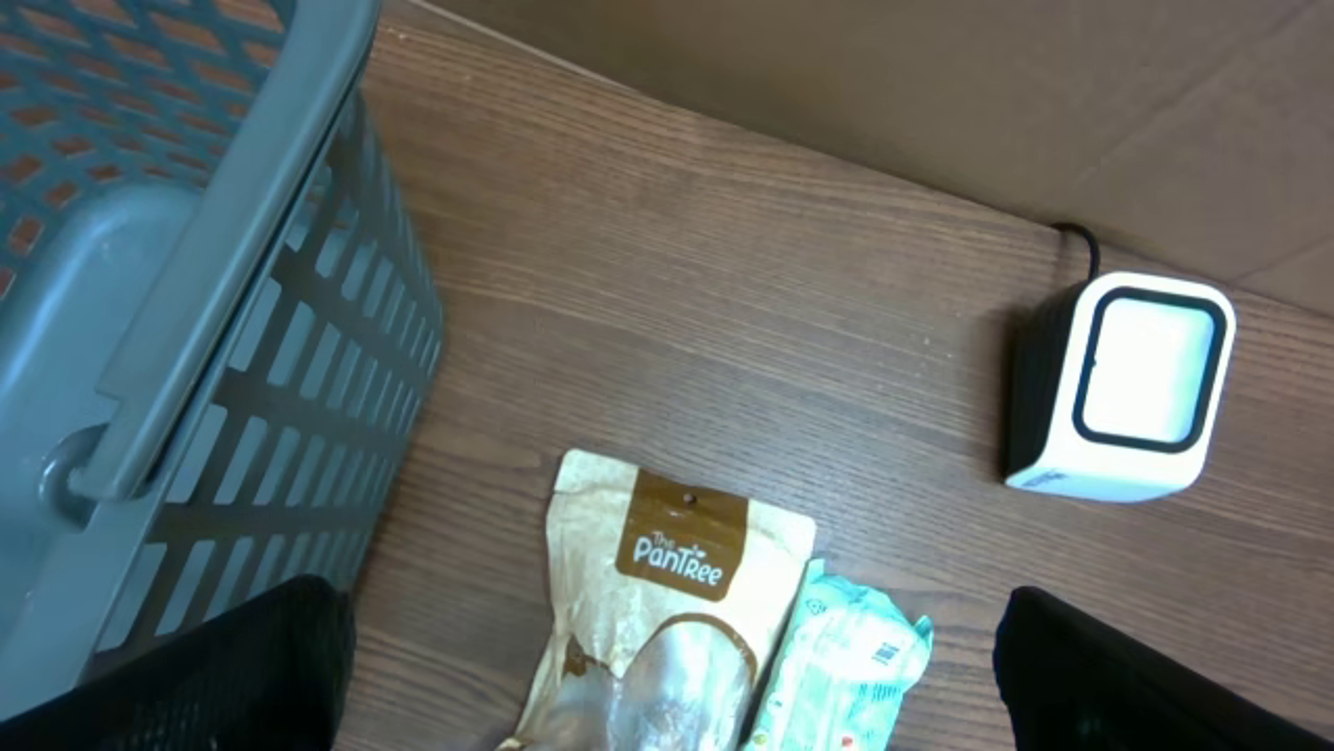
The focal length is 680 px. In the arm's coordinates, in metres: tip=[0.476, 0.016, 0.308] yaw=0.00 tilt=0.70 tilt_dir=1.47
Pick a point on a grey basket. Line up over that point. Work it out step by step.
Grey basket: pixel (219, 303)
Going straight down, the gripper lands at: (621, 564)
Offset right in the image ≈ -0.095 m
Offset up in the image ≈ 0.060 m
Image right, in the arm's axes = (cos(yaw), sin(yaw)) = (cos(0.00), sin(0.00)) = (1.000, 0.000)
Image up, in the arm's axes = (-sin(yaw), cos(yaw)) = (0.000, 1.000)
Move = offset right * image right + offset up * image up = -0.095 * (1.000, 0.000) + 0.060 * (0.000, 1.000) = (-0.095, 0.060) m
Goal = tip + move = (0.476, 0.016) + (-0.095, 0.060) = (0.381, 0.076) m
Length of the move = sqrt((-0.095)^2 + 0.060^2) = 0.112 m
Lined up before the move (within 0.02 m)? 0.112 >= 0.02, so no
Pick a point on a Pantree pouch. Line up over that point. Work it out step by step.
Pantree pouch: pixel (678, 555)
Going straight down, the gripper lands at: (621, 564)
Offset right in the image ≈ 0.031 m
Offset up in the image ≈ 0.004 m
Image right, in the arm's axes = (cos(yaw), sin(yaw)) = (cos(0.00), sin(0.00)) = (1.000, 0.000)
Image up, in the arm's axes = (-sin(yaw), cos(yaw)) = (0.000, 1.000)
Move = offset right * image right + offset up * image up = 0.031 * (1.000, 0.000) + 0.004 * (0.000, 1.000) = (0.031, 0.004) m
Goal = tip + move = (0.476, 0.016) + (0.031, 0.004) = (0.507, 0.020) m
Length of the move = sqrt(0.031^2 + 0.004^2) = 0.031 m
Lined up before the move (within 0.02 m)? 0.031 >= 0.02, so no
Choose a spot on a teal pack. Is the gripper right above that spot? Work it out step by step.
Teal pack: pixel (855, 653)
Going straight down, the gripper lands at: (621, 564)
Offset right in the image ≈ 0.131 m
Offset up in the image ≈ -0.048 m
Image right, in the arm's axes = (cos(yaw), sin(yaw)) = (cos(0.00), sin(0.00)) = (1.000, 0.000)
Image up, in the arm's axes = (-sin(yaw), cos(yaw)) = (0.000, 1.000)
Move = offset right * image right + offset up * image up = 0.131 * (1.000, 0.000) + (-0.048) * (0.000, 1.000) = (0.131, -0.048) m
Goal = tip + move = (0.476, 0.016) + (0.131, -0.048) = (0.607, -0.032) m
Length of the move = sqrt(0.131^2 + (-0.048)^2) = 0.140 m
Lined up (within 0.02 m)? 0.140 >= 0.02, so no
